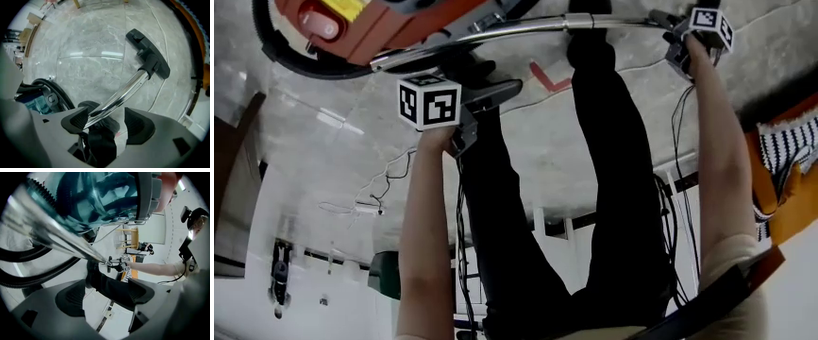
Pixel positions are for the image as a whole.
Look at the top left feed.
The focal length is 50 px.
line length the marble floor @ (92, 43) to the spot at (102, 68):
12 centimeters
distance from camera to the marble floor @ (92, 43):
17 centimeters
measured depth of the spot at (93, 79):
21 centimeters
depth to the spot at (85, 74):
21 centimeters
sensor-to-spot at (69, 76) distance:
23 centimeters
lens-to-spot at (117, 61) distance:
18 centimeters
